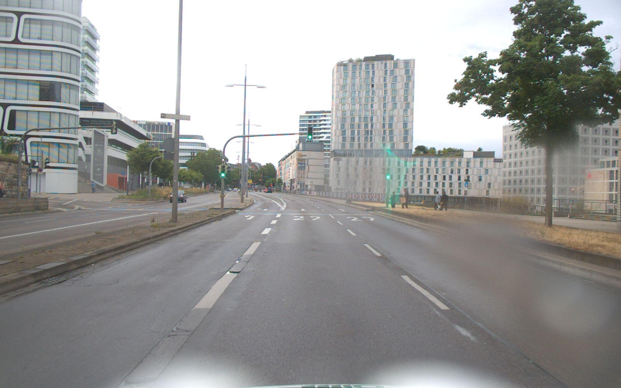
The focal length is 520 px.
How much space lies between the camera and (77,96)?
6602 cm

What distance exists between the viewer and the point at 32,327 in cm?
611

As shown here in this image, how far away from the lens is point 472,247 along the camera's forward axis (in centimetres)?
1494

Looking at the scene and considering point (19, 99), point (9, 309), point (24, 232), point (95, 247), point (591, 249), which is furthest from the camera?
point (19, 99)

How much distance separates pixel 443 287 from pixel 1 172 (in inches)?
1437

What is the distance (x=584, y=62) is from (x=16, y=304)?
19993mm

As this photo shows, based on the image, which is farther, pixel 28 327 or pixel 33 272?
pixel 33 272

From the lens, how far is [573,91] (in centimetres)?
1919

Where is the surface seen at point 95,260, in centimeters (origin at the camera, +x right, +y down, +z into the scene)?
(-472, 142, 1121)

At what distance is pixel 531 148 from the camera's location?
20.3m

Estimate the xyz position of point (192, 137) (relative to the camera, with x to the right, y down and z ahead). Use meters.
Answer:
(-5.24, -2.15, 22.20)

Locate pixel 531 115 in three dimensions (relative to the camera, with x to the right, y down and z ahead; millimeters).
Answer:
(8387, -2780, 20250)

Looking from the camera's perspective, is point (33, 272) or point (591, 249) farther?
point (591, 249)

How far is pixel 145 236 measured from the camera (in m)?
16.0

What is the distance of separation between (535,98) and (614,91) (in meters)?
2.69

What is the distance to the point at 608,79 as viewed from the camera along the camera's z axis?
717 inches

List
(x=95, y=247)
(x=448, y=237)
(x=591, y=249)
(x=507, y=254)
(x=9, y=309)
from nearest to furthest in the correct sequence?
(x=9, y=309)
(x=591, y=249)
(x=95, y=247)
(x=507, y=254)
(x=448, y=237)

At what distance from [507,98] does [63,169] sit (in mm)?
58075

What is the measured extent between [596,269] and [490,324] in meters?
4.27

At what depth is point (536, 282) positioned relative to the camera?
923cm

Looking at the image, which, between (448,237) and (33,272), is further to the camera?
(448,237)

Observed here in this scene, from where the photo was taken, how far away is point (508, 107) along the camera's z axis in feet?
71.4

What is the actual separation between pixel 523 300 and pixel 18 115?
68461 millimetres
